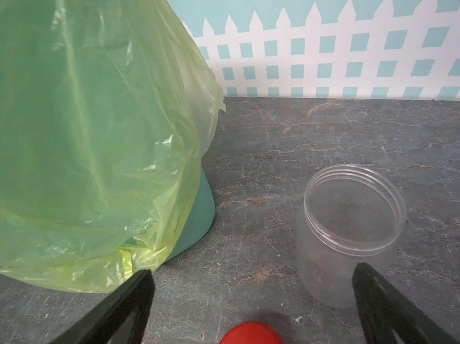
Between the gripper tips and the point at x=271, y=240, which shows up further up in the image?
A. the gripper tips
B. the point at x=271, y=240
B.
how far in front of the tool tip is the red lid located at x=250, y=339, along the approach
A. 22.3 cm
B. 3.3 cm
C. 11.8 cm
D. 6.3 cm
B.
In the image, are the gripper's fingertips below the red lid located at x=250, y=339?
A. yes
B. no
B.
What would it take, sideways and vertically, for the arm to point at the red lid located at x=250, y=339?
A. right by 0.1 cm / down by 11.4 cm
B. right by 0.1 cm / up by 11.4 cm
A.
